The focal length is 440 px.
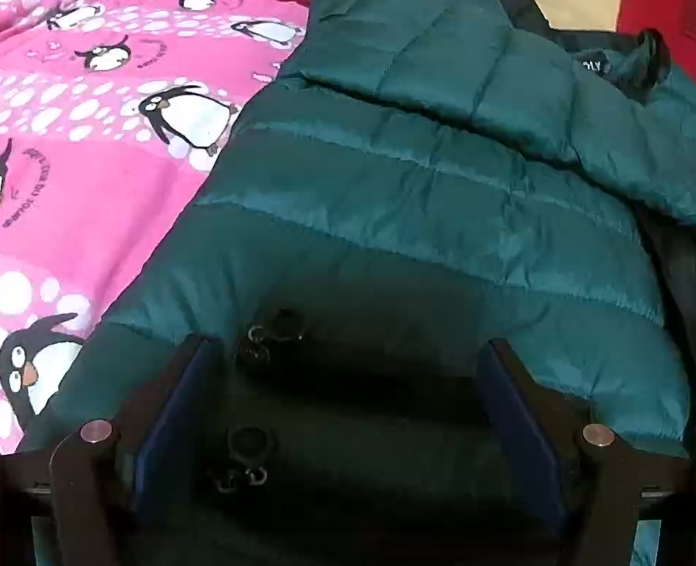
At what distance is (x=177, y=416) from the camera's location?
8.5cm

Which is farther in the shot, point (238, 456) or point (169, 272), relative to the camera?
point (169, 272)

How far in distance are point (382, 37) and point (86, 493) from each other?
9.62 inches

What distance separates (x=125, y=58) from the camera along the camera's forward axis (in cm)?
24.1

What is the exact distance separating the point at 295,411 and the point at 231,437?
0.061 ft

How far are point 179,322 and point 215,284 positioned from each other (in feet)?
0.052

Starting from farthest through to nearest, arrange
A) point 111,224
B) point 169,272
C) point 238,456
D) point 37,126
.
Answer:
point 37,126 > point 111,224 > point 169,272 > point 238,456

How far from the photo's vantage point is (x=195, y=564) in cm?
8.7

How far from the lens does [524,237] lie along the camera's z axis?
0.164 m

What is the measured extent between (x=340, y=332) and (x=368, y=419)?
0.027m

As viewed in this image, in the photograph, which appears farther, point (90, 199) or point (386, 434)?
point (90, 199)

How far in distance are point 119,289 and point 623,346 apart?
0.182 meters

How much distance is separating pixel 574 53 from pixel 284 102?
291 mm

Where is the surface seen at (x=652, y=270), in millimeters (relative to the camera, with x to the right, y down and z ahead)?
(136, -2, 165)

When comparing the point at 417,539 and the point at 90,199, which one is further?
the point at 90,199

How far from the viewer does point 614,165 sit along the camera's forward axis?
0.184 meters

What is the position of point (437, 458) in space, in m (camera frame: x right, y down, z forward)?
(0.024, 0.048, 0.113)

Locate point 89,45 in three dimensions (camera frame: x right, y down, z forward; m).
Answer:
(-0.193, -0.171, 0.254)

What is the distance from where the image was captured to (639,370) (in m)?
0.131

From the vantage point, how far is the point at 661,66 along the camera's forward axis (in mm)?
301

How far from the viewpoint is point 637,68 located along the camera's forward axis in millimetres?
307

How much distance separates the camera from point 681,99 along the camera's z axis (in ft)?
1.013

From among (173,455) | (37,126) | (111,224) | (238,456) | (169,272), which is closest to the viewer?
(173,455)
